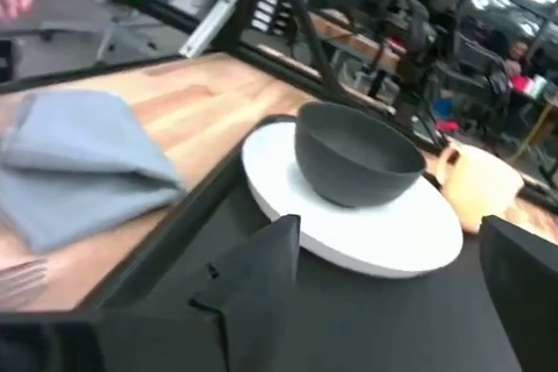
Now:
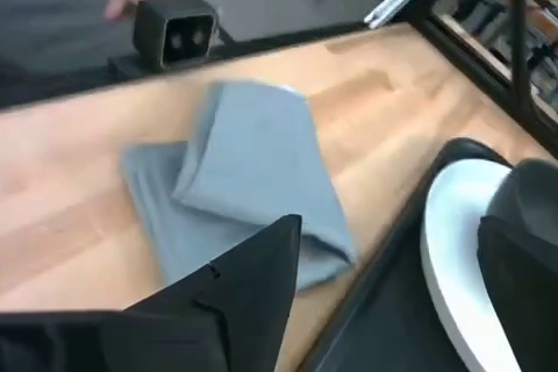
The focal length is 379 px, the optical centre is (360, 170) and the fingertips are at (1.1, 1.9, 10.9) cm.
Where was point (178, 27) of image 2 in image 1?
out of view
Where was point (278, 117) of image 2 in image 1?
[96, 108]
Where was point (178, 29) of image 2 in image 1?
out of view
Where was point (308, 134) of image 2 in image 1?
[128, 116]
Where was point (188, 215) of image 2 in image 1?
[23, 176]
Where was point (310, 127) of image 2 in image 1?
[132, 118]
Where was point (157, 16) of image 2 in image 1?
out of view
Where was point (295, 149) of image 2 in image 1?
[116, 124]
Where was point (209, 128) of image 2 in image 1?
[25, 116]
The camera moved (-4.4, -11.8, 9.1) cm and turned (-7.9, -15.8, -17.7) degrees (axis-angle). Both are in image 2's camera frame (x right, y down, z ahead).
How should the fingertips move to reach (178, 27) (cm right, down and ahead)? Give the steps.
Match in image 1: out of view, so can't triangulate
Depth ≈ 26.6 cm
Right of the camera ≈ -12.9 cm
Down from the camera ≈ -10.2 cm
Offset = (right, down, depth) - fingertips = (-12.9, -10.2, 26.6) - (1.1, 1.9, 10.9) = (-14.0, -12.1, 15.7) cm
Between the fingers? no
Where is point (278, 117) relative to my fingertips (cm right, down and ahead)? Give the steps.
Match in image 1: (96, 108)
Lens distortion: small
Corrected for the turn = (96, 108) rotated by (7.9, 15.8, 17.7) degrees = (255, 8)
Disparity in y = 8 - 117 = -109 px
Pixels from centre = 8 - 170 = -162 px
Depth = (focal length · move down - pixels from centre · move ahead) / disparity = (379 · (-11.8) - (-162) · 9.1) / (-109) = (-4472.2 - (-1474.2)) / (-109) = -2998 / (-109) = 27.5 cm
Right of the camera = (x - centre x) · depth / focal length = (278 - 360) · 27.5 / 379 = -5.9 cm
Down from the camera = (y - centre y) · depth / focal length = (117 - 170) · 27.5 / 379 = -3.8 cm
Offset = (right, down, depth) - fingertips = (-5.9, -3.8, 27.5) - (1.1, 1.9, 10.9) = (-7.0, -5.7, 16.6) cm
Between the fingers? no
